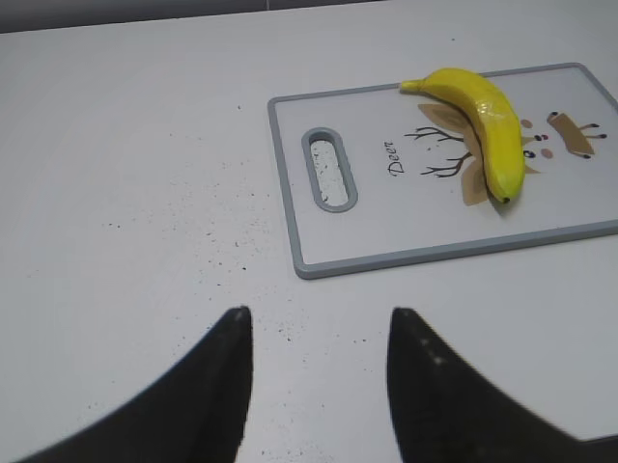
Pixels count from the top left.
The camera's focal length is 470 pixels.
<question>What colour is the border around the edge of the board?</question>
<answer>Grey</answer>
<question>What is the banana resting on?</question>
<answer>A cutting board</answer>
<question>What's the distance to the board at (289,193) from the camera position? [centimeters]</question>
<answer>41.6 cm</answer>
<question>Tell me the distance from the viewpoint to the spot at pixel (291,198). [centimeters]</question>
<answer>41.3 cm</answer>
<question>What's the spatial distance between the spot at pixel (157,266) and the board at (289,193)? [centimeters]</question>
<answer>12.5 cm</answer>
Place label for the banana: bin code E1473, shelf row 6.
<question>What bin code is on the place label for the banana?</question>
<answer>The bin code for the banana is E1473.</answer>
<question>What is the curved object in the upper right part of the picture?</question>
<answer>It is a banana.</answer>
